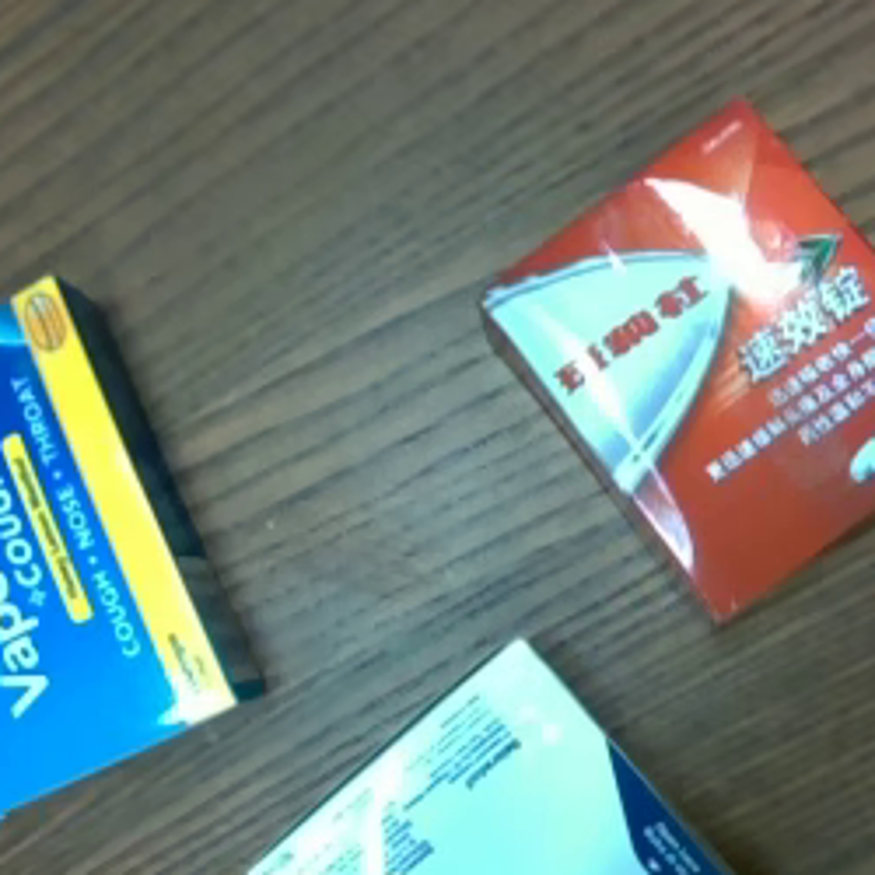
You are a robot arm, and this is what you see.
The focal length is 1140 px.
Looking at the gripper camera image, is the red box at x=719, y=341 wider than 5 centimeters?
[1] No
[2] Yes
[2] Yes
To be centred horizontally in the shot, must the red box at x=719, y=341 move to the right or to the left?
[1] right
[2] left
[2] left
